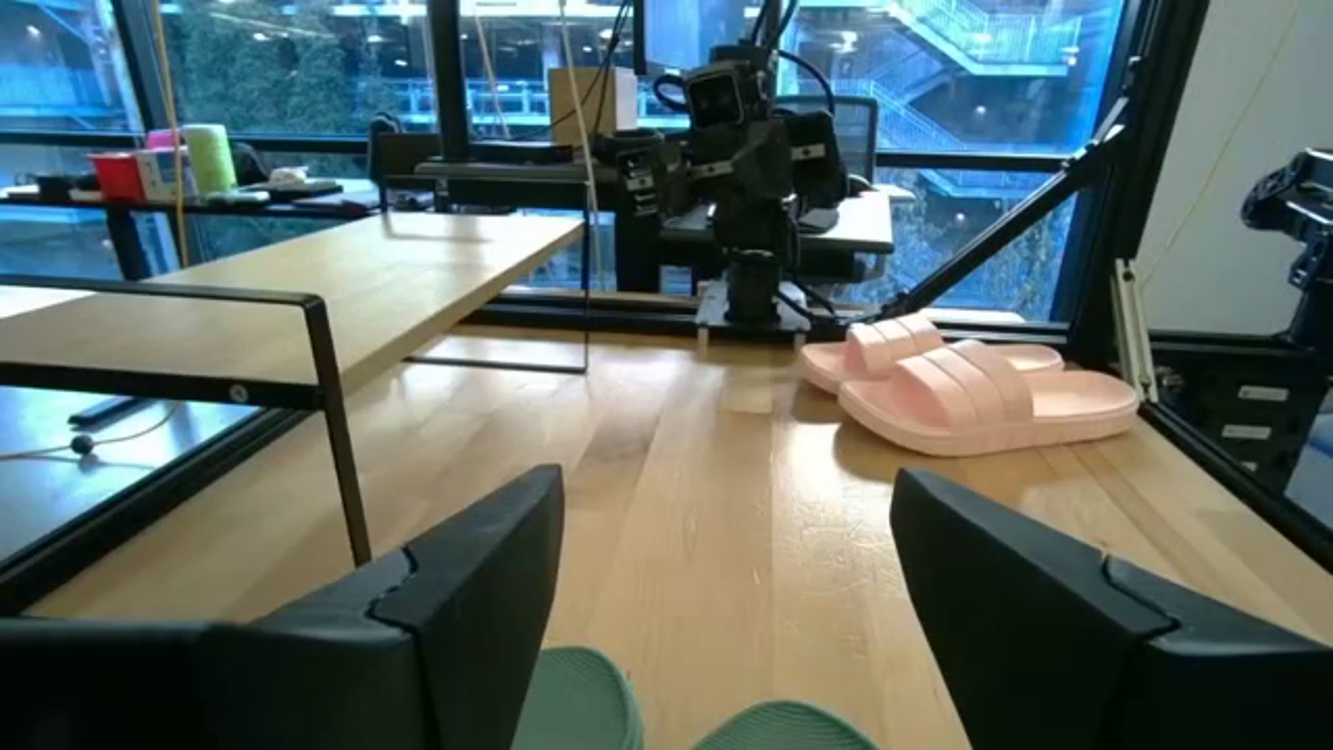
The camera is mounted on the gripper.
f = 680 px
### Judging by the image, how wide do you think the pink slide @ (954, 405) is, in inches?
~3.4 in

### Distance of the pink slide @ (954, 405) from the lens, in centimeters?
~50.1 cm

